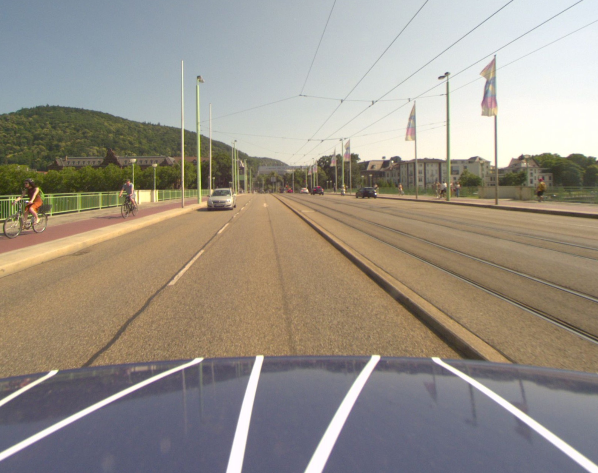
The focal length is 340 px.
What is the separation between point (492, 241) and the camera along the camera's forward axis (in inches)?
387

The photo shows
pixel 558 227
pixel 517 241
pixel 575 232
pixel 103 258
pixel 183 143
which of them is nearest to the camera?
pixel 103 258

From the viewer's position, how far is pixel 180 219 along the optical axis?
17097 mm

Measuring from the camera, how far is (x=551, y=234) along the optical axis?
1194 cm

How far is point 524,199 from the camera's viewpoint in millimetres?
28225

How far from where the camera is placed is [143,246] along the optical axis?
9.68m

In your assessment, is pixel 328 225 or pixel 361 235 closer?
pixel 361 235

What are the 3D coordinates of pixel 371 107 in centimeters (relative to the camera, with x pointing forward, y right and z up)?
(1560, 325, 593)

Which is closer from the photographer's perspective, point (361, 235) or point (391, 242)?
point (391, 242)

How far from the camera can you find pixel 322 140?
28.4 metres

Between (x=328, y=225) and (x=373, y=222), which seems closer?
(x=328, y=225)

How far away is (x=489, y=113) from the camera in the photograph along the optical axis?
76.0 feet

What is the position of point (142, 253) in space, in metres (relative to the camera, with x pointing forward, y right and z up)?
(8.65, -4.11, -0.43)

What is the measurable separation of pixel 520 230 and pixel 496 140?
14.2 meters

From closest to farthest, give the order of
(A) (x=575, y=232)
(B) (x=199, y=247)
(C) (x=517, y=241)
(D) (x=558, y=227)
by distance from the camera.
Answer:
(B) (x=199, y=247) → (C) (x=517, y=241) → (A) (x=575, y=232) → (D) (x=558, y=227)

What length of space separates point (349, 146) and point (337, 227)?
51.4 meters

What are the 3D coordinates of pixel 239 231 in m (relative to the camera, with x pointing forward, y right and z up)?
(12.40, -2.21, 0.18)

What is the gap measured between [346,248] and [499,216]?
1328 centimetres

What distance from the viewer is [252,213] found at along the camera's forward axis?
67.5 ft

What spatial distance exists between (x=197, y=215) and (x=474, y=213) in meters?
15.4

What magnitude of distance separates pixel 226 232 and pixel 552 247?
9.10 m

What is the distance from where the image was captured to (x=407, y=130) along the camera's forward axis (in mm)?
34714

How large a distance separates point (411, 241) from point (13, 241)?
11.0 metres
